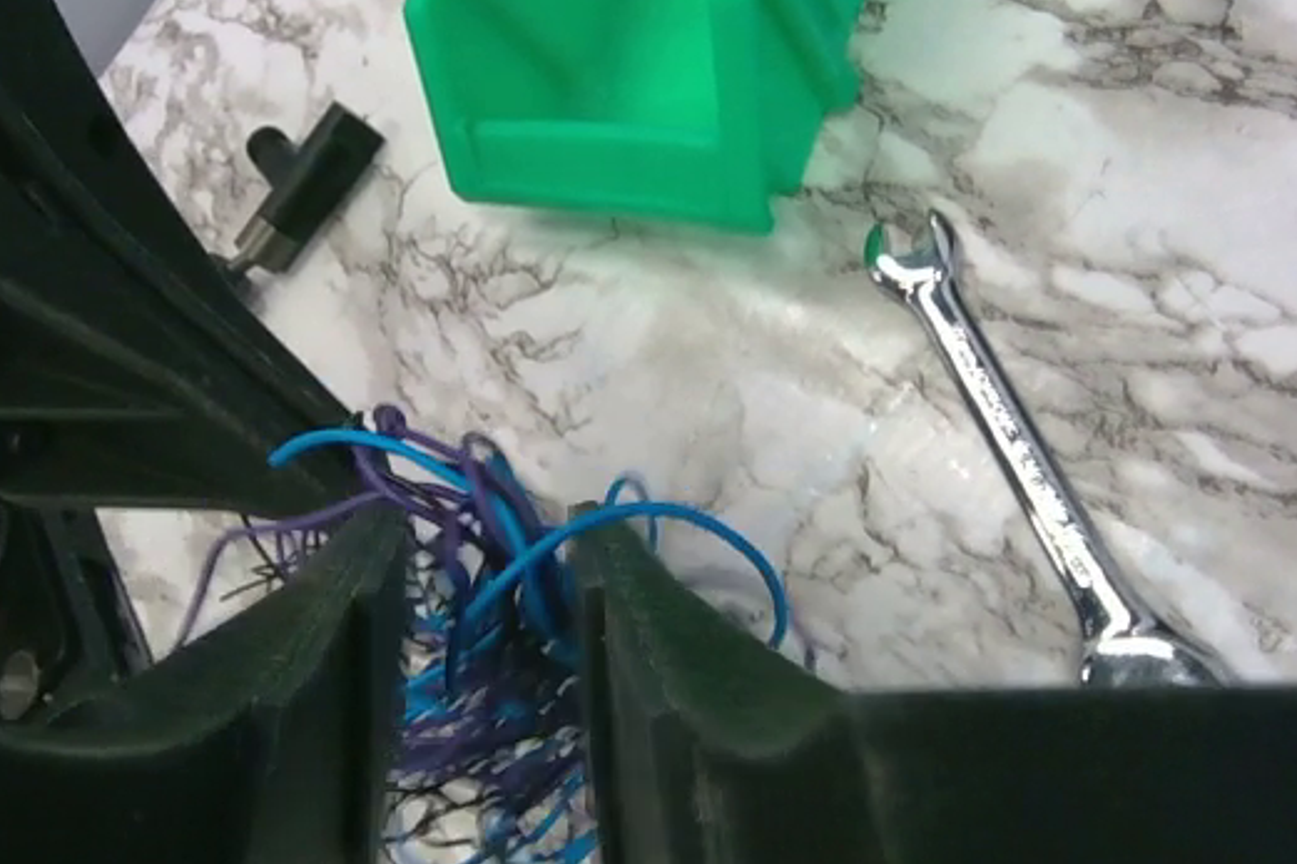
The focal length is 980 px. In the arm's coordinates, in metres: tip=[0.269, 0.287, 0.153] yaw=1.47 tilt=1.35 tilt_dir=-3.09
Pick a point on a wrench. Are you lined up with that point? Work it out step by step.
Wrench: pixel (1131, 651)
Where the gripper would land, going straight down: (554, 551)
Error right in the picture ~ 0.074 m
Error up in the picture ~ -0.008 m
Picture right, in the arm's axes = (cos(yaw), sin(yaw)) = (cos(1.47), sin(1.47)) = (0.101, 0.995)
Picture up, in the arm's axes = (-sin(yaw), cos(yaw)) = (-0.995, 0.101)
Move = error right * picture right + error up * picture up = 0.074 * (0.101, 0.995) + (-0.008) * (-0.995, 0.101) = (0.015, 0.073) m
New position = tip + move = (0.269, 0.287) + (0.015, 0.073) = (0.284, 0.360) m
Distance to move = sqrt(0.015**2 + 0.073**2) = 0.075 m
Lined up (within 0.02 m)? 0.075 >= 0.02, so no
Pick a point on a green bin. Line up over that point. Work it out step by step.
Green bin: pixel (633, 6)
Where the gripper would land, going straight down: (554, 551)
Error right in the picture ~ -0.028 m (as if seen from straight overhead; perspective puts the point's pixel right of the landing spot)
Error up in the picture ~ 0.231 m
Picture right, in the arm's axes = (cos(yaw), sin(yaw)) = (cos(1.47), sin(1.47)) = (0.101, 0.995)
Picture up, in the arm's axes = (-sin(yaw), cos(yaw)) = (-0.995, 0.101)
Move = error right * picture right + error up * picture up = -0.028 * (0.101, 0.995) + 0.231 * (-0.995, 0.101) = (-0.233, -0.005) m
New position = tip + move = (0.269, 0.287) + (-0.233, -0.005) = (0.036, 0.282) m
Distance to move = sqrt((-0.233)**2 + (-0.005)**2) = 0.233 m
Lined up before moving (within 0.02 m)? 0.233 >= 0.02, so no
